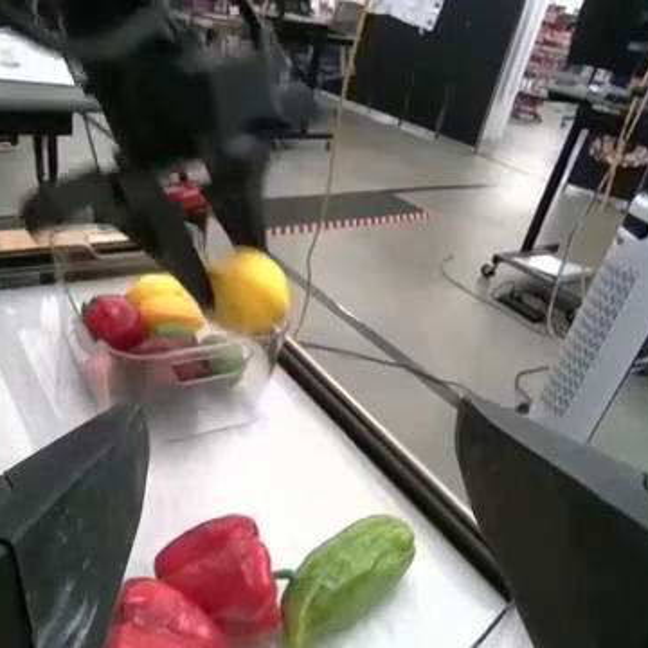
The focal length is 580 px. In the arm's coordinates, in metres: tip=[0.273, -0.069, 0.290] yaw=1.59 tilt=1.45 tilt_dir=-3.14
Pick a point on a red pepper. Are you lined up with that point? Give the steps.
Red pepper: at (211, 564)
Where the gripper would land if it went straight down: below the picture
Offset right in the picture: about -0.005 m
Offset up in the picture: about 0.167 m
Picture right, in the arm's axes = (cos(yaw), sin(yaw)) = (cos(1.59), sin(1.59)) = (-0.019, 1.000)
Picture up, in the arm's axes = (-sin(yaw), cos(yaw)) = (-1.000, -0.019)
Move = offset right * picture right + offset up * picture up = -0.005 * (-0.019, 1.000) + 0.167 * (-1.000, -0.019) = (-0.167, -0.008) m
Target = tip + move = (0.273, -0.069) + (-0.167, -0.008) = (0.106, -0.077) m
Distance to move = sqrt((-0.167)^2 + (-0.008)^2) = 0.167 m
Lined up (within 0.02 m)? 0.167 >= 0.02, so no
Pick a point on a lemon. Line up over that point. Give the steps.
Lemon: at (251, 285)
Where the gripper would land if it went straight down: below the picture
Offset right in the picture: about -0.002 m
Offset up in the picture: about 0.231 m
Picture right, in the arm's axes = (cos(yaw), sin(yaw)) = (cos(1.59), sin(1.59)) = (-0.019, 1.000)
Picture up, in the arm's axes = (-sin(yaw), cos(yaw)) = (-1.000, -0.019)
Move = offset right * picture right + offset up * picture up = -0.002 * (-0.019, 1.000) + 0.231 * (-1.000, -0.019) = (-0.231, -0.006) m
Target = tip + move = (0.273, -0.069) + (-0.231, -0.006) = (0.042, -0.075) m
Distance to move = sqrt((-0.231)^2 + (-0.006)^2) = 0.231 m
Lined up before moving (within 0.02 m)? 0.231 >= 0.02, so no
